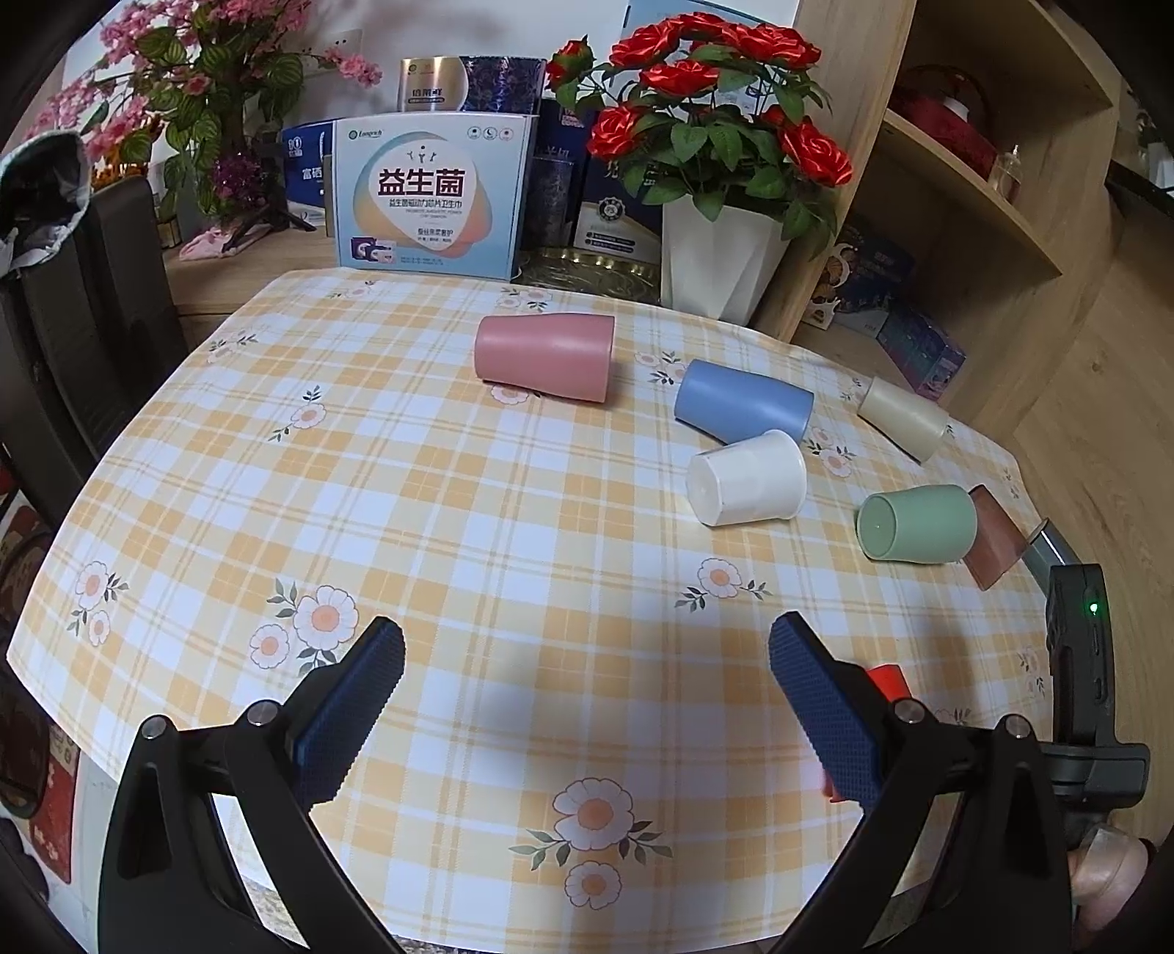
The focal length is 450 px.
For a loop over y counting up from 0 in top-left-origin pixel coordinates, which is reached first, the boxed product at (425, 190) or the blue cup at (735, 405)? the boxed product
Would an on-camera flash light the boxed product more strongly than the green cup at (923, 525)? no
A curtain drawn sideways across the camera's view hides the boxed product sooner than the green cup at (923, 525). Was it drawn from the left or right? left
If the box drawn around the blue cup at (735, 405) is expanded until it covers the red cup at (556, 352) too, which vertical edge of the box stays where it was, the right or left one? right
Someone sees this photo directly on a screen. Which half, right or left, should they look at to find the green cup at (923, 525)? right
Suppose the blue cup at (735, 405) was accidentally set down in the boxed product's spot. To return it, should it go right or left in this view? right
